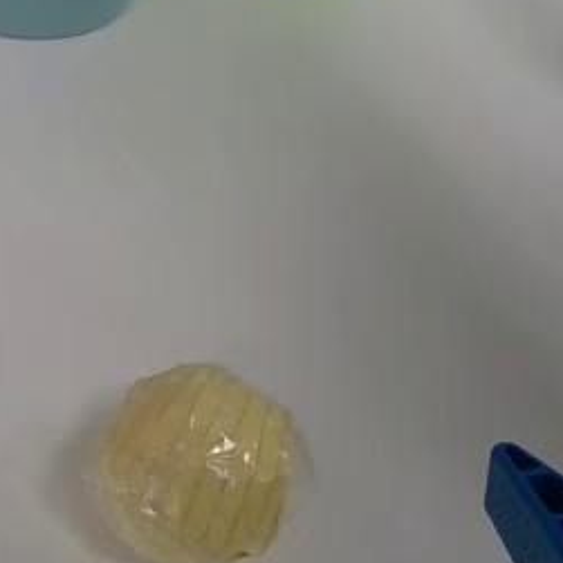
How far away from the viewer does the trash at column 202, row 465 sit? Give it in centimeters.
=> 27.8 cm.
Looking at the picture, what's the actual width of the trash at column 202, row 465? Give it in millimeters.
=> 66 mm.
